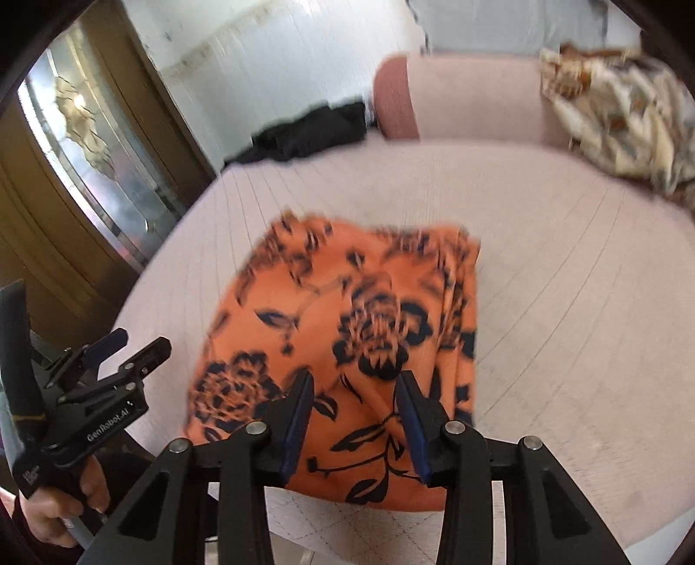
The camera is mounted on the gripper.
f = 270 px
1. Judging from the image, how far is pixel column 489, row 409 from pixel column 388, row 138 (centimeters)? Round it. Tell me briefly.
Somewhere around 60 cm.
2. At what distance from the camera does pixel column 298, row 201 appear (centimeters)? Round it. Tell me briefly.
About 43 cm from the camera.
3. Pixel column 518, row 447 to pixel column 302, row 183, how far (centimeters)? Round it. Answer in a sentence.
The distance is about 52 cm.
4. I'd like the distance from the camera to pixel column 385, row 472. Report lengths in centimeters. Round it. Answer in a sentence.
I'd estimate 12 cm.
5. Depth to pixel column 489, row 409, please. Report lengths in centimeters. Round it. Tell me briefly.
Roughly 17 cm.
